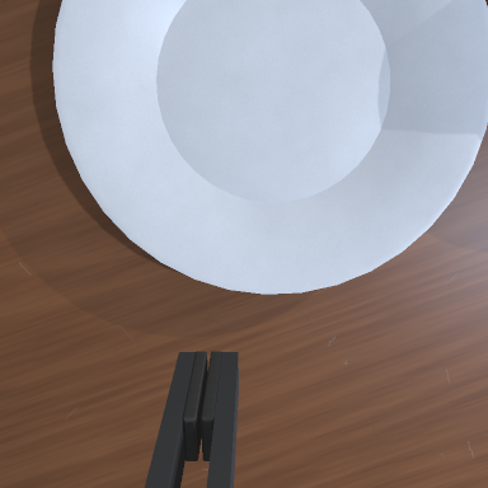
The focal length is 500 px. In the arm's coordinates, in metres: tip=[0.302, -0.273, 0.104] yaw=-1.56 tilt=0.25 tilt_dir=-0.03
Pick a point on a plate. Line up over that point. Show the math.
Plate: pixel (273, 127)
Going straight down, the gripper lands at: (231, 271)
Offset right in the image ≈ 0.019 m
Offset up in the image ≈ 0.065 m
Image right, in the arm's axes = (cos(yaw), sin(yaw)) = (cos(-1.56), sin(-1.56)) = (0.011, -1.000)
Image up, in the arm's axes = (-sin(yaw), cos(yaw)) = (1.000, 0.011)
Move = offset right × image right + offset up × image up = 0.019 × (0.011, -1.000) + 0.065 × (1.000, 0.011) = (0.065, -0.018) m
Target = tip + move = (0.302, -0.273) + (0.065, -0.018) = (0.367, -0.291) m
Length of the move = √(0.065² + (-0.018)²) = 0.067 m
Lined up before the move (within 0.02 m)? 0.067 ≥ 0.02, so no
